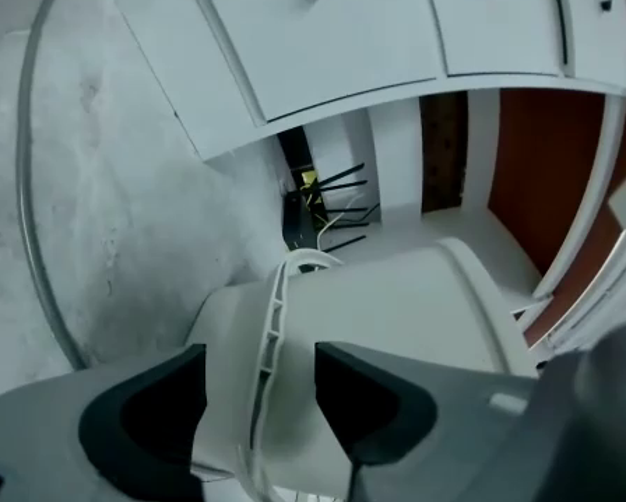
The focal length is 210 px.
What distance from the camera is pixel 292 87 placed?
0.552ft

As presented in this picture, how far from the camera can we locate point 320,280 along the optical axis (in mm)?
154

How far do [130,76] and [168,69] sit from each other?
0.042 metres

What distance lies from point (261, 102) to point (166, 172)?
0.116 m

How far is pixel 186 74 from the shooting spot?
0.145 metres

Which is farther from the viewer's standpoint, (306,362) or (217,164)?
(217,164)

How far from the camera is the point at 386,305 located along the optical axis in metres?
0.132

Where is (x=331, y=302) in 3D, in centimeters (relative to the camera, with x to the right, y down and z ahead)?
(1.3, 3.4, 13.8)

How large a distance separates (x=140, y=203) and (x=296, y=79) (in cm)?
17.8

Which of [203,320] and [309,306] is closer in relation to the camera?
[309,306]

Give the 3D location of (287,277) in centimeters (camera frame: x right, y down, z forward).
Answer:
(-1.9, 2.0, 15.4)

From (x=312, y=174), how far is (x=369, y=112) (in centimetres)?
28.7

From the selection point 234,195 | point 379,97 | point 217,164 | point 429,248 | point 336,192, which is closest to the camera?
point 429,248

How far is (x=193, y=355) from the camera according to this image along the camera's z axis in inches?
2.75

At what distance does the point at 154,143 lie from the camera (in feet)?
0.468

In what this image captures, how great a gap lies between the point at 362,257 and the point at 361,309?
23.48 inches

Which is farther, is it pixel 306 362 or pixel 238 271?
pixel 238 271

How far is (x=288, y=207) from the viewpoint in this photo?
539 millimetres

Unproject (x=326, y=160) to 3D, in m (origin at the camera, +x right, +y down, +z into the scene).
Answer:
(0.054, -0.313, 0.707)

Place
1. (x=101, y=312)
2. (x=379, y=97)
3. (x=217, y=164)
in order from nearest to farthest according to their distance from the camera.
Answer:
(x=101, y=312)
(x=379, y=97)
(x=217, y=164)

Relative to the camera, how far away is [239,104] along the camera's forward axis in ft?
0.572

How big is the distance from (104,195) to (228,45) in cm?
17.1

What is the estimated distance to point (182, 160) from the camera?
181 millimetres
